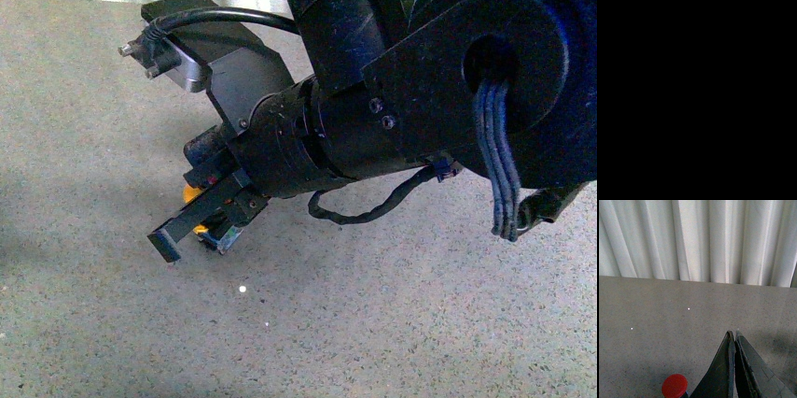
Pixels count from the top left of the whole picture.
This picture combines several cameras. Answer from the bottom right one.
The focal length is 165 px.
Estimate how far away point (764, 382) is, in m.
0.061
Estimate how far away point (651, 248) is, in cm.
65.5
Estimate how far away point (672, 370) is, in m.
0.350
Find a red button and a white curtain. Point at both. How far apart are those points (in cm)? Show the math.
Red button: at (675, 386), depth ≈ 24.3 cm
White curtain: at (718, 241), depth ≈ 61.6 cm
Difference across the image ≈ 35.7 cm
Depth difference = 61.6 - 24.3 = 37.3 cm
Total distance = √(difference across the image² + depth difference²) = √(35.7² + 37.3²) = 51.6 cm
